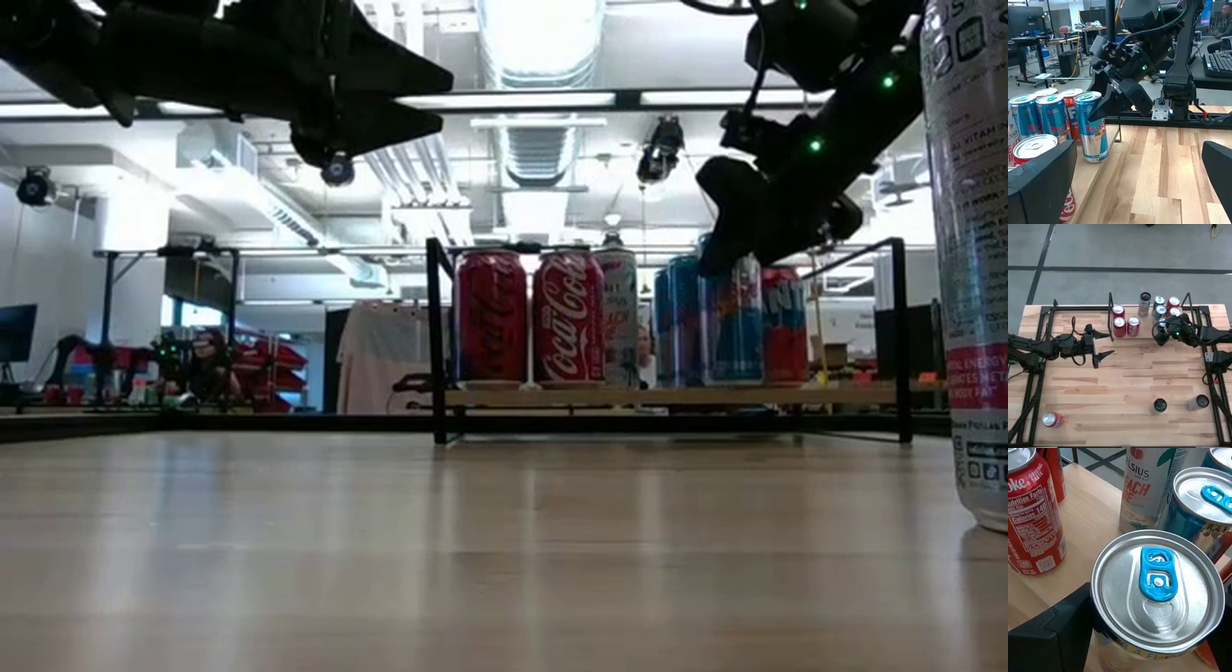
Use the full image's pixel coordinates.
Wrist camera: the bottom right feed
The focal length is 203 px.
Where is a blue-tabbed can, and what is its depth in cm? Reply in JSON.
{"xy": [1156, 594], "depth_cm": 7.3}
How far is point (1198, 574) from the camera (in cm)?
8.3
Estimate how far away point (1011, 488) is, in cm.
13.2
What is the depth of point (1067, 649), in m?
0.067
